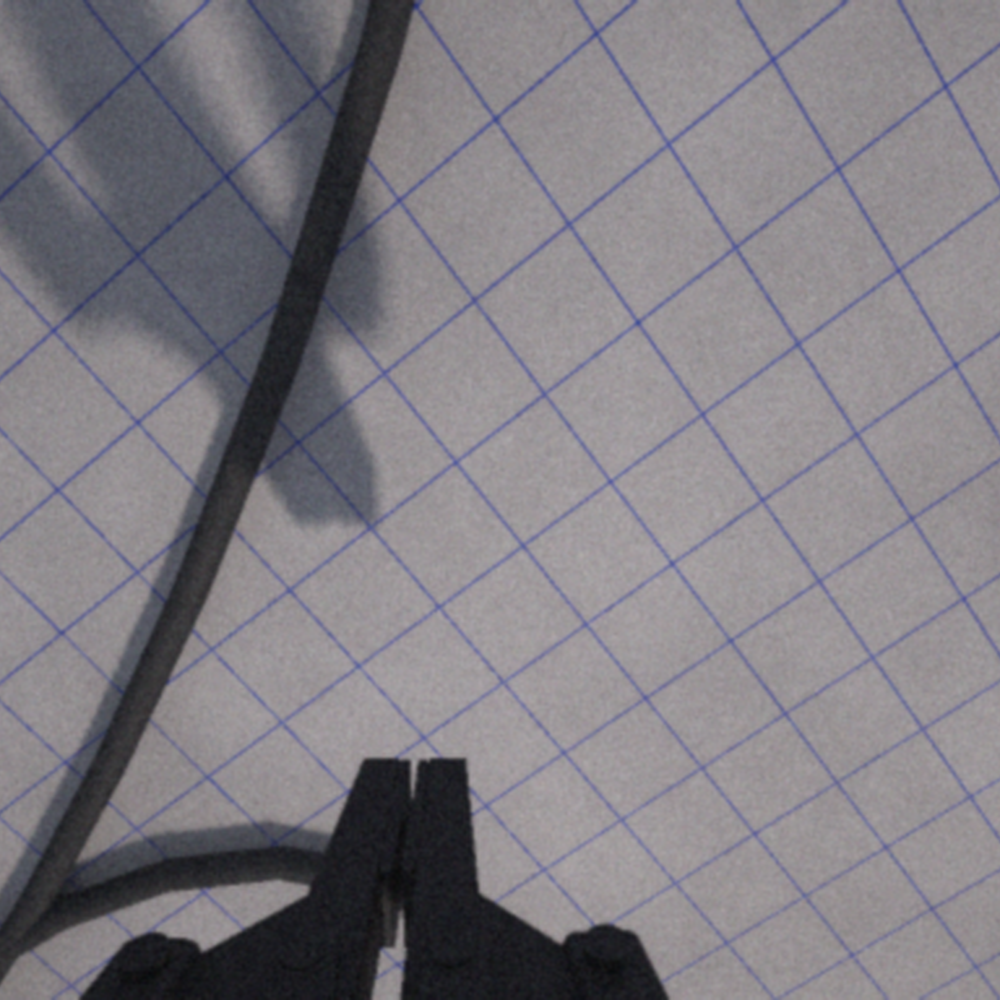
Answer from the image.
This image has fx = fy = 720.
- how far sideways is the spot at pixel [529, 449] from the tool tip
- 1.9 cm right
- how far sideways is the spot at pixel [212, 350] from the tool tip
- 3.7 cm left
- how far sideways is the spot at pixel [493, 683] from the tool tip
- 1.2 cm right
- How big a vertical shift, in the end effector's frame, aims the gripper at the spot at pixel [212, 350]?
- 6.5 cm up
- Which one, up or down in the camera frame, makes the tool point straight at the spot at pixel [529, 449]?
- Up
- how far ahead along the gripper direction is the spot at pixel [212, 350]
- 3.5 cm
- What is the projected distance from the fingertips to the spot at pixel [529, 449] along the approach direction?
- 3.5 cm
